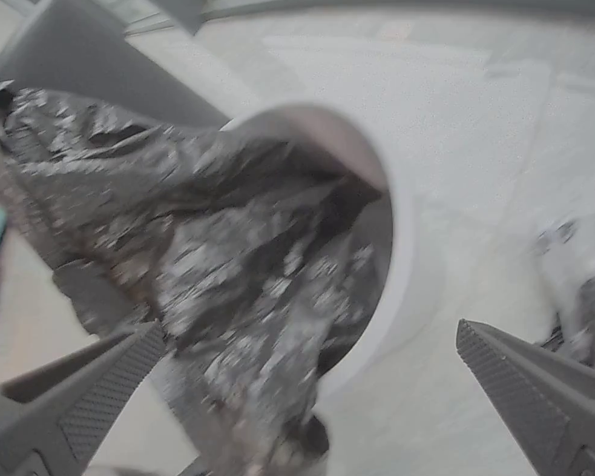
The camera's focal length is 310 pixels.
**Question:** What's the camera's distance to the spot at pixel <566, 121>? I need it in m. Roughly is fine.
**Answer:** It's 0.29 meters away.

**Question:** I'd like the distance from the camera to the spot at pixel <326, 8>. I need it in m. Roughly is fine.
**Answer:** I'd say 0.59 meters.

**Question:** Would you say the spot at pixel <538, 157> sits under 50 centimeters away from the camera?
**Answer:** yes

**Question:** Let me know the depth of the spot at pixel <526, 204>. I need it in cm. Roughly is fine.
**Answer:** It's 31 centimeters away.

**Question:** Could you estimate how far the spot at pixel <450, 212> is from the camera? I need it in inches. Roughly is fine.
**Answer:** It's 15 inches away.

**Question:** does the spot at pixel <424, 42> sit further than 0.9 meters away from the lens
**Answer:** no

